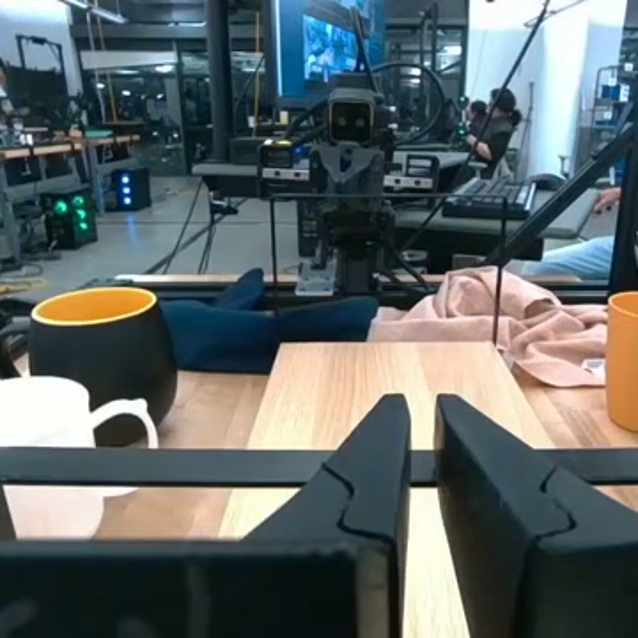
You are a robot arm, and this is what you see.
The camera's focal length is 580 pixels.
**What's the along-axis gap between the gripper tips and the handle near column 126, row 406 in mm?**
Looks like 216 mm.

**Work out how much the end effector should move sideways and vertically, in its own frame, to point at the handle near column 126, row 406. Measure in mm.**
The sideways and vertical offset from the gripper's axis to the handle near column 126, row 406 is 160 mm to the left and 112 mm down.

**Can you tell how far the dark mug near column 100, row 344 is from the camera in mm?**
The depth is 408 mm.

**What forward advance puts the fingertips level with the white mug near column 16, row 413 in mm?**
Approximately 186 mm.

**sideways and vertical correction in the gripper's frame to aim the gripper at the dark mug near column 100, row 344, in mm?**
To center the dark mug near column 100, row 344 on the tool axis, the gripper moves 203 mm to the left and 97 mm down.

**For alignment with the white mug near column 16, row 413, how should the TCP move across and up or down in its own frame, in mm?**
The gripper should go 209 mm to the left and 101 mm down.

